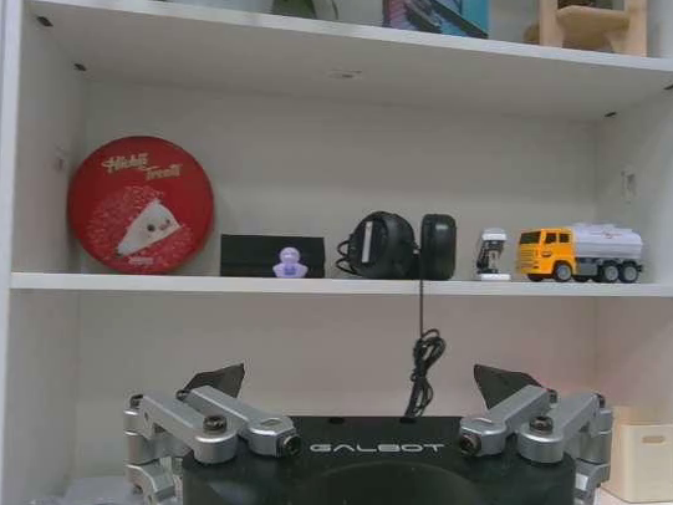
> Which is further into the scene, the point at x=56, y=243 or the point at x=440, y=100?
The point at x=440, y=100.
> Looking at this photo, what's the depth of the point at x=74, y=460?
75.2cm.
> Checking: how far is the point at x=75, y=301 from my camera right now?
75.1cm.
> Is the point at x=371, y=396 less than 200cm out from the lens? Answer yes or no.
Yes.
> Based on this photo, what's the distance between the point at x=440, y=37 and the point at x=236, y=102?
35.6cm.
